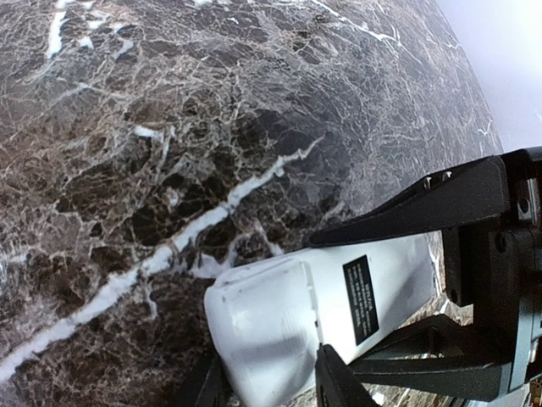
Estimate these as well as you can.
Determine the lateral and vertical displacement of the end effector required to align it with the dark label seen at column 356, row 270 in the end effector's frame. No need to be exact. 36 millimetres to the right / 16 millimetres up.
